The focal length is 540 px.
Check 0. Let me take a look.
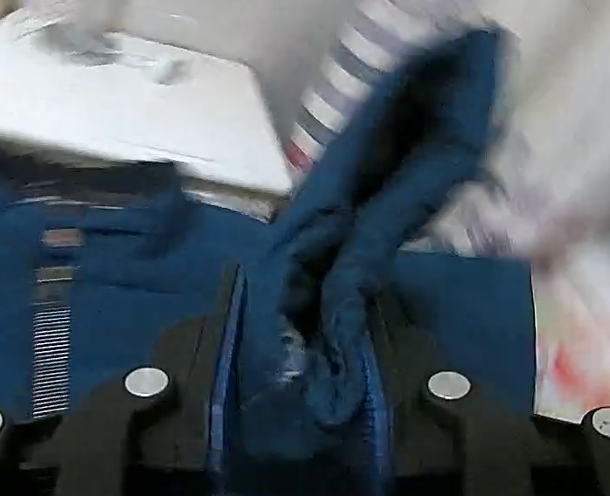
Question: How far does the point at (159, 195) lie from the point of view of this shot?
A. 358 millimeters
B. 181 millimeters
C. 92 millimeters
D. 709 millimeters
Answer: A.

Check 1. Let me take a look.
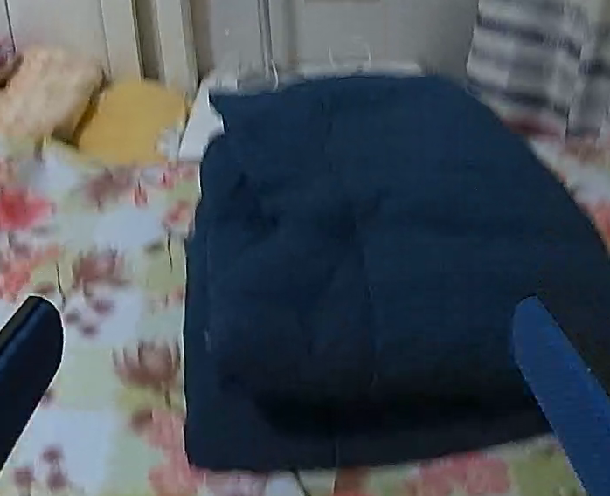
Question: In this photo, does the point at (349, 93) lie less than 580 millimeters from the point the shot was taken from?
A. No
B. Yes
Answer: B.

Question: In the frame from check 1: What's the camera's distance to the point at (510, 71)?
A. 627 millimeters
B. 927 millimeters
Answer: B.

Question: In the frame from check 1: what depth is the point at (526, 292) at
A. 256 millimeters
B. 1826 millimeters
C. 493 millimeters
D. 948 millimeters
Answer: A.

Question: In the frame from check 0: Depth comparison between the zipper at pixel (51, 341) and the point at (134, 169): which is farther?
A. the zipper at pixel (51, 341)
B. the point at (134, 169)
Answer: B.

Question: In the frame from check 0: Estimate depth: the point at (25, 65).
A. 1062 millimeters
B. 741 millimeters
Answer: B.

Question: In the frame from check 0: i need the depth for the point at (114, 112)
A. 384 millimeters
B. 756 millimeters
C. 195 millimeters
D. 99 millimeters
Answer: B.

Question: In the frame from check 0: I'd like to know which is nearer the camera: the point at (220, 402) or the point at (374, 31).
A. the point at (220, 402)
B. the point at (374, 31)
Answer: A.

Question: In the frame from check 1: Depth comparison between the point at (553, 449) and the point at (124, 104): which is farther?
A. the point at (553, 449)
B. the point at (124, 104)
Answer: B.

